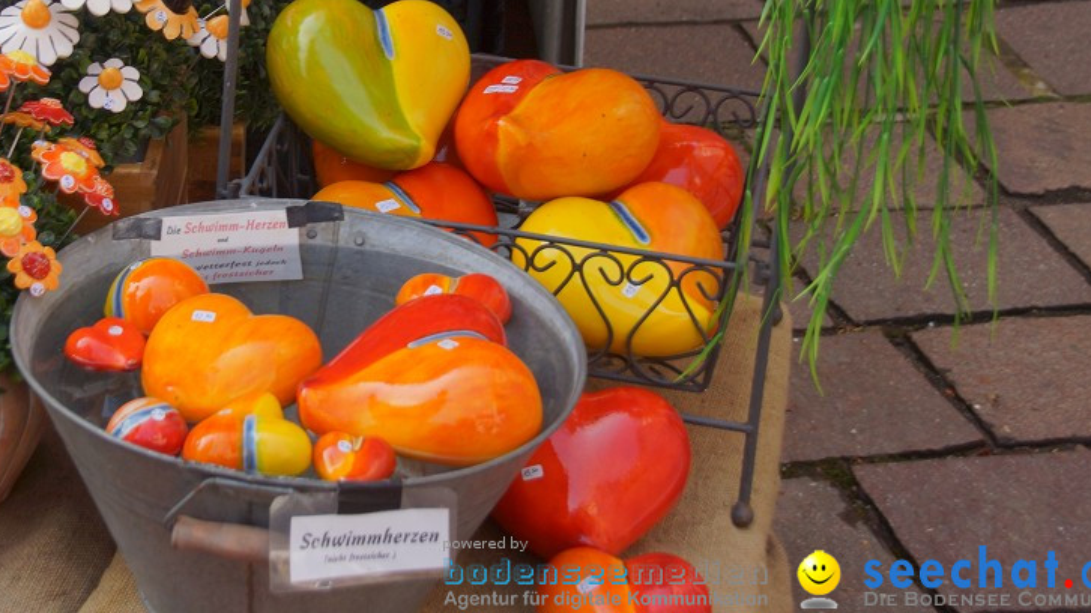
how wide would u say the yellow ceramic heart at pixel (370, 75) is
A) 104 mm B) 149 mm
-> B)
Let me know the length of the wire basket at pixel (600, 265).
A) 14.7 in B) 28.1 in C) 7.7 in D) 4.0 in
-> A)
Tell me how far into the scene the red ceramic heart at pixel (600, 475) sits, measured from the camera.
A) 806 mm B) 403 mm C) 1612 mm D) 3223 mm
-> C)
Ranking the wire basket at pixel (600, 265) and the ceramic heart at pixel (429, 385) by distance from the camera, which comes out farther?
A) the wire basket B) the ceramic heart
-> A)
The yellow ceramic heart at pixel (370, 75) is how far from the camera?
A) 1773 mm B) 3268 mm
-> A)
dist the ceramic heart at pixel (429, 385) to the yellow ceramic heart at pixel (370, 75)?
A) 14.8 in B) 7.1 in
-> A)
